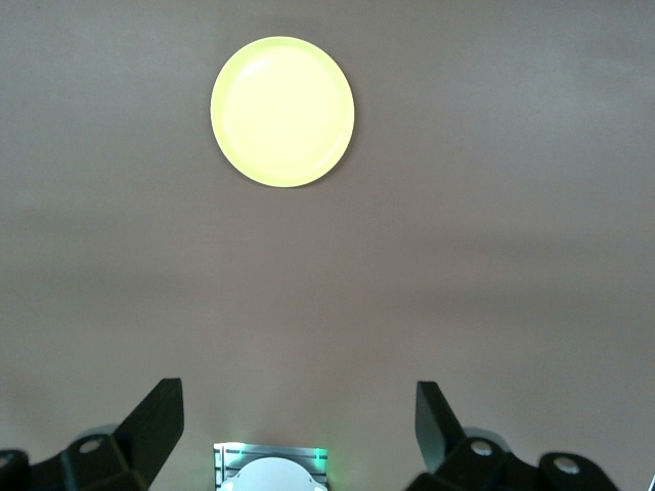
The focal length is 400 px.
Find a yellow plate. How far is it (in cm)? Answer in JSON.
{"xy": [282, 106], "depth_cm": 51.8}
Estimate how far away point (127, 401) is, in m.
0.654
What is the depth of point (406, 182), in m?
0.548
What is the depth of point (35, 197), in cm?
55.8
